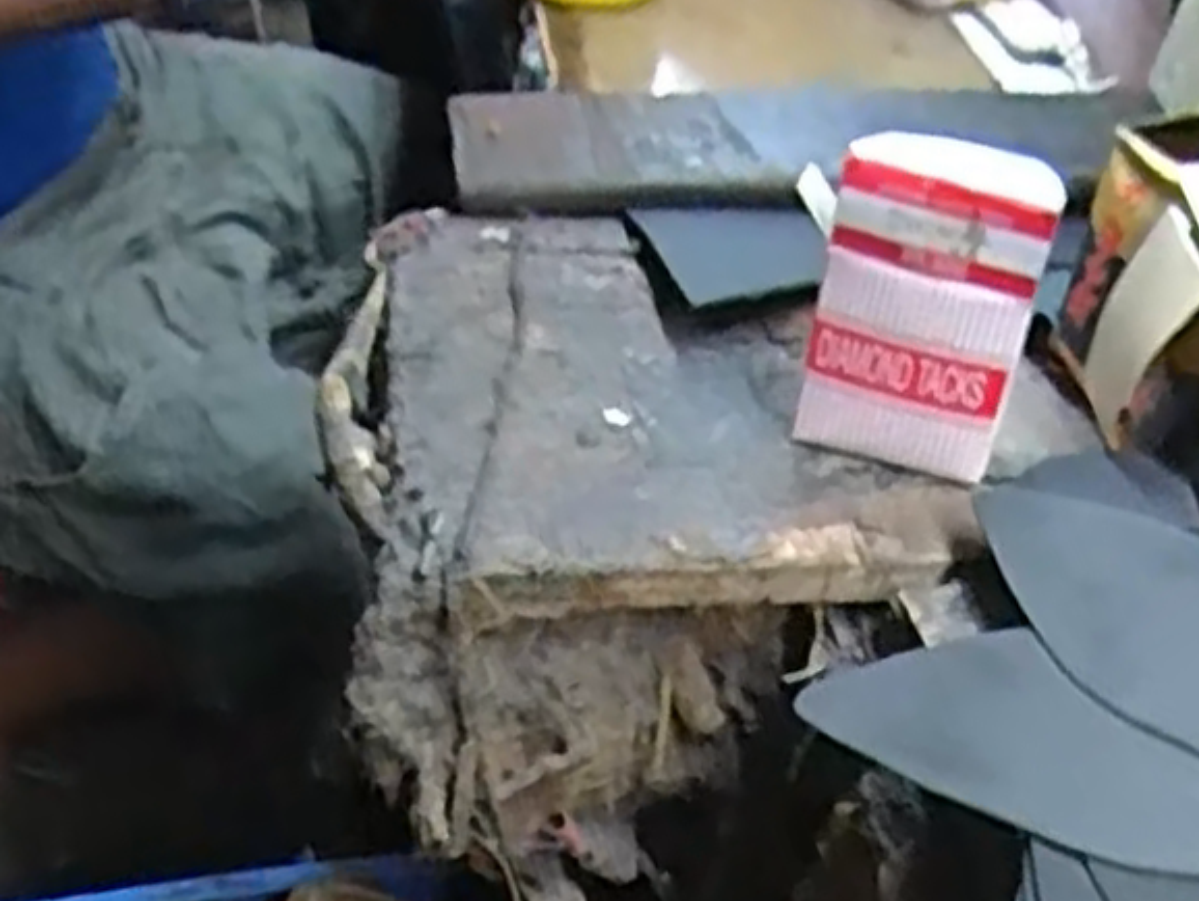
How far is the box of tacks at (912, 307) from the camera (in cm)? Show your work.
Endpoints: (962, 139), (878, 461)
Physical size: about 11.8 cm
Size in the image = sqrt((962 - 878)^2 + (461 - 139)^2) = 333 px
Focal length: about 1450 px
Distance = focal length * physical size / size in the image = 1450 * 11.8 / 333 = 51.4 cm
